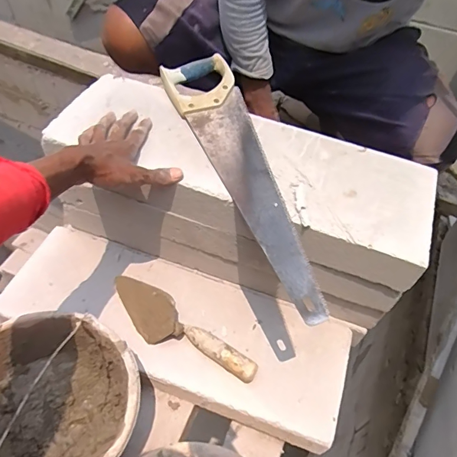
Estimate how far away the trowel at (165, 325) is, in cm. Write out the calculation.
Edges: (116, 277), (249, 382)
Real span: about 27.5 cm
Span in the image = sqrt((249 - 116)^2 + (382 - 277)^2) = 169 px
Focal length: about 400 px
Distance from the camera = focal length * real span / span in the image = 400 * 27.5 / 169 = 65.1 cm
